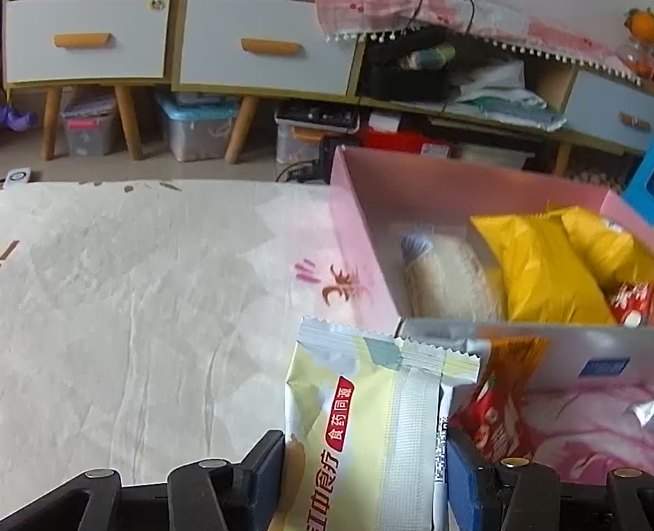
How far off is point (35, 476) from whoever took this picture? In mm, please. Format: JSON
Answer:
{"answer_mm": 174}
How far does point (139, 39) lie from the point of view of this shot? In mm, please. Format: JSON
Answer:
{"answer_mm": 938}
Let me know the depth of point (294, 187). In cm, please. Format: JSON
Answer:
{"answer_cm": 40.8}
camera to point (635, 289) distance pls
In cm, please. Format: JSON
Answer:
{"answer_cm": 29.0}
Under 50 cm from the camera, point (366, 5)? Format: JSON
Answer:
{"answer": false}
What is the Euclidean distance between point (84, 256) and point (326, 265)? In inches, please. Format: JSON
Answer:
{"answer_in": 6.0}
